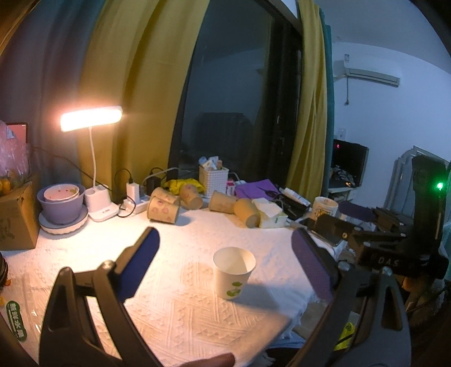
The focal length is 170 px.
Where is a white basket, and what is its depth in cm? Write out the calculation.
Location: (213, 180)
Edge pixels: (200, 181), (226, 182)
Apparent span = √((226 - 200)² + (182 - 181)²) = 26 px
Actual span ≈ 11.1 cm
Distance from the camera = focal length · actual span / apparent span = 170 · 11.1 / 26 = 72.6 cm
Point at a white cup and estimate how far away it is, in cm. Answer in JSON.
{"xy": [234, 263], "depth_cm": 28.7}
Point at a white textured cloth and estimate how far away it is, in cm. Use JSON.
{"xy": [176, 311], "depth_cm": 21.5}
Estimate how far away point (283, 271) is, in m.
0.34
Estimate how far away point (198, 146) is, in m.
0.80
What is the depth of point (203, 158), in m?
0.72
